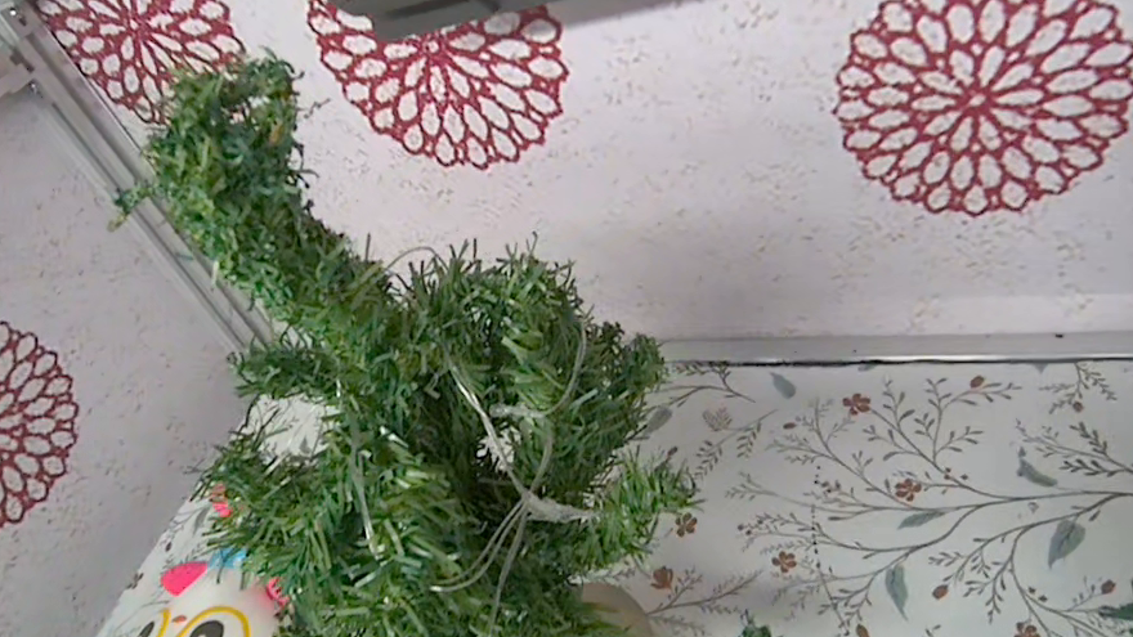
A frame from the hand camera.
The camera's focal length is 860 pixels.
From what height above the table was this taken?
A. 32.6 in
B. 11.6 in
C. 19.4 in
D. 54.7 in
C
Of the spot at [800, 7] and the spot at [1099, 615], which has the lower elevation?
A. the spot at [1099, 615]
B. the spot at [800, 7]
A
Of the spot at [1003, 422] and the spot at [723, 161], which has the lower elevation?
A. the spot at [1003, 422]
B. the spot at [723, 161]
A
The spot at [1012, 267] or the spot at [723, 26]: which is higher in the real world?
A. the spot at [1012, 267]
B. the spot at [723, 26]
B
